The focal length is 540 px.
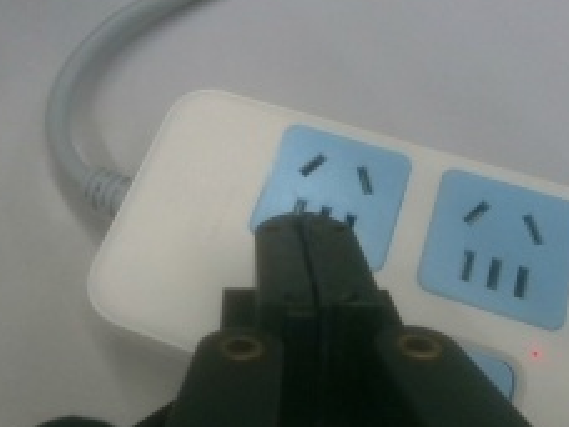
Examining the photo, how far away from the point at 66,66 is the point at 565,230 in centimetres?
15.5

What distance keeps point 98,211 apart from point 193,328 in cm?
5.0

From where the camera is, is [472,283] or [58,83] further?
[58,83]

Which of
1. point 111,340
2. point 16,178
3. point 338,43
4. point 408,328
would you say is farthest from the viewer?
point 338,43

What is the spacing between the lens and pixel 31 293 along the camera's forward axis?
0.157 metres

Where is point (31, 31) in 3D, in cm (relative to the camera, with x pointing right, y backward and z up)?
(-9.5, -19.7, 6.8)

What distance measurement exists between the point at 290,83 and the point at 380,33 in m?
0.039

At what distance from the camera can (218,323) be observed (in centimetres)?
12.5

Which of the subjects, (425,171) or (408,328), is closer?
(408,328)

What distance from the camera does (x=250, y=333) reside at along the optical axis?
0.245ft

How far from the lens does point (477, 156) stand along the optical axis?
0.586 ft

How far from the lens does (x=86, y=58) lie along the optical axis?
0.178 metres

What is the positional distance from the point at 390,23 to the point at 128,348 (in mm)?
144

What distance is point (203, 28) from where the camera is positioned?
19.9cm

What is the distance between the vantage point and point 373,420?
0.243ft

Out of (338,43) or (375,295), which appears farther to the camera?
(338,43)

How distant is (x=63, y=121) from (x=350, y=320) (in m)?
0.125

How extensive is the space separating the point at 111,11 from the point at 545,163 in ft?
0.532

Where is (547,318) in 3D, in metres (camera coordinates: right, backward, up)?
(0.060, -0.127, -0.024)

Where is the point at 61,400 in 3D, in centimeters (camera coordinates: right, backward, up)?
(-6.1, -14.4, -5.1)

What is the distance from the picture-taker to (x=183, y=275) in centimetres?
13.0

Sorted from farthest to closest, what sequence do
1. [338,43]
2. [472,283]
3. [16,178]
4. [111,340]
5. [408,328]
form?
[338,43], [16,178], [111,340], [472,283], [408,328]

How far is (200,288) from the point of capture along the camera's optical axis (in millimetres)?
129
